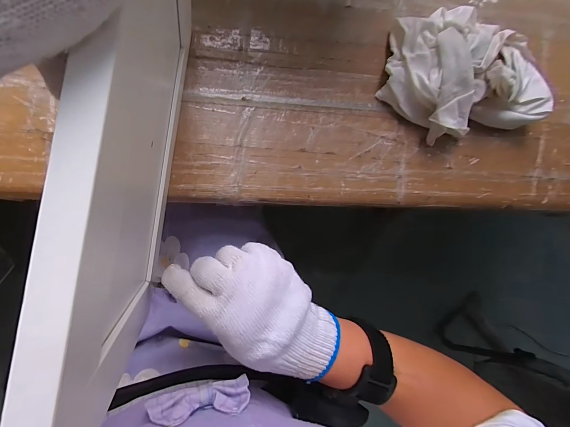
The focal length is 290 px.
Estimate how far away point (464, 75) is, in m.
0.30
